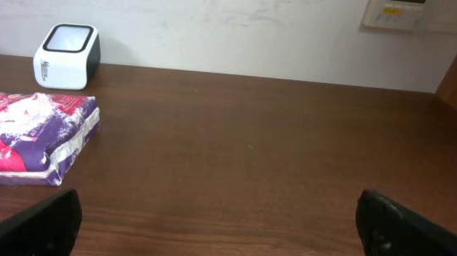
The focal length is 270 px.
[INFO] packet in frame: True.
